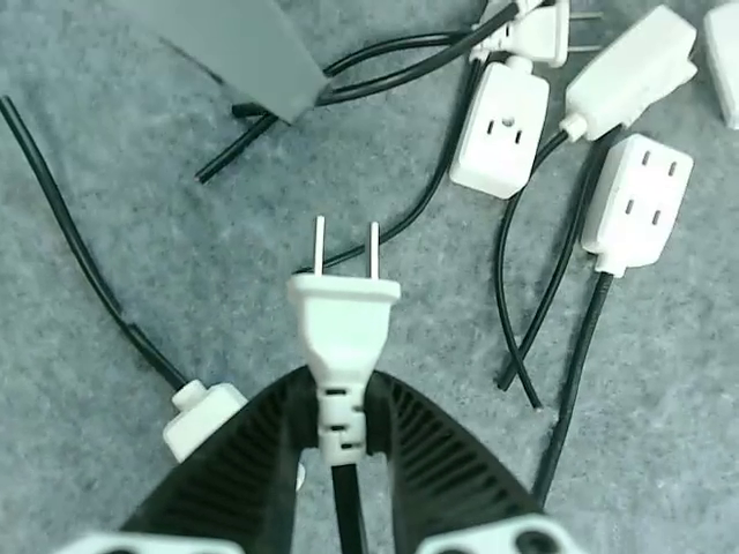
Compared with the sockets at (500, 126), the plug at (344, 315) sits to the left in the photo.
Against the sockets at (500, 126), in depth from the camera, the plug at (344, 315) is closer.
The plug at (344, 315) is the target; the vertical direction the sockets at (500, 126) needs to travel in the image is down.
